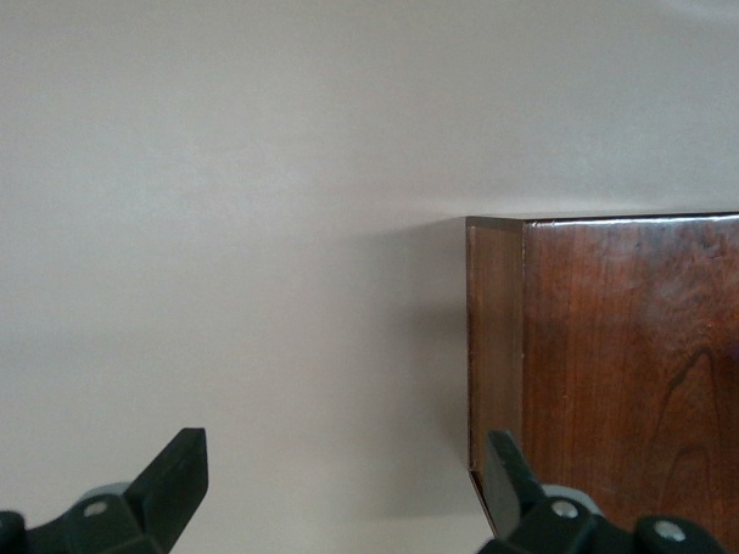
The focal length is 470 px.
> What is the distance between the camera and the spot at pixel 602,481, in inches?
It's roughly 16.3 in from the lens.
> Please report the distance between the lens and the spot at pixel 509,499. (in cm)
Roughly 12.1 cm.
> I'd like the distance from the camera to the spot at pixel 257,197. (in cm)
That's 58.1 cm.
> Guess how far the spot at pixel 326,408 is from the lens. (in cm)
It's roughly 62.0 cm from the lens.
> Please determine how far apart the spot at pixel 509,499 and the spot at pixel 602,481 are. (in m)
0.361 m or so.
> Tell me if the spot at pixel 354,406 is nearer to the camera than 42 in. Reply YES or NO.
YES
